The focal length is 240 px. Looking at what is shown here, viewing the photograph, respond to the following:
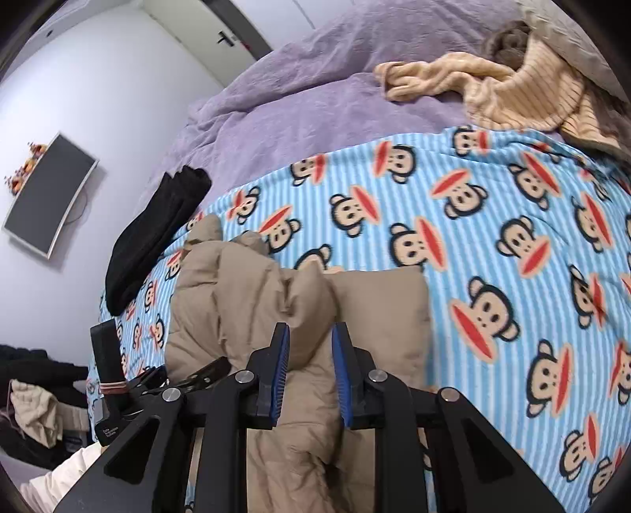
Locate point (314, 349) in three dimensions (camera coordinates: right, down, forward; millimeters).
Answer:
(5, 67, 196)

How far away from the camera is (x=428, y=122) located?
13.67 inches

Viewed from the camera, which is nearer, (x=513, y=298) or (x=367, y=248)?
(x=513, y=298)

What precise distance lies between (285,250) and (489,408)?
0.347 metres

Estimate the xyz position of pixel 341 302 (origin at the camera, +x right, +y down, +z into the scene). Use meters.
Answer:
(0.028, 0.029, 0.209)

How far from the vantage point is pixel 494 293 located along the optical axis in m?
0.212

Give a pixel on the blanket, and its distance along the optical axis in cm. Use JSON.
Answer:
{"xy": [493, 257], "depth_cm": 22.6}

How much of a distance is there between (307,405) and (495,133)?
43.6 centimetres

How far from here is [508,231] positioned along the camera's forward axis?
0.225 m

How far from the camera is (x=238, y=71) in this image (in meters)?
1.769

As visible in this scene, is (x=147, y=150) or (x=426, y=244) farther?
(x=147, y=150)

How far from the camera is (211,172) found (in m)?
0.610

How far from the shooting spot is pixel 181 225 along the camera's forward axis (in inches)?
21.30

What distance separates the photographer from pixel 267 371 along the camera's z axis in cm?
8.4

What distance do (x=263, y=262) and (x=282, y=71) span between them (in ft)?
2.414

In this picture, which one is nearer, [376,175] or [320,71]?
[376,175]

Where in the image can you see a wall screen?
[47,193]

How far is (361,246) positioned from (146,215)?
0.683 m

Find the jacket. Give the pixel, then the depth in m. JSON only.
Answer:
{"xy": [245, 292], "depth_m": 0.212}

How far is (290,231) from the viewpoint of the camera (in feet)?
1.242
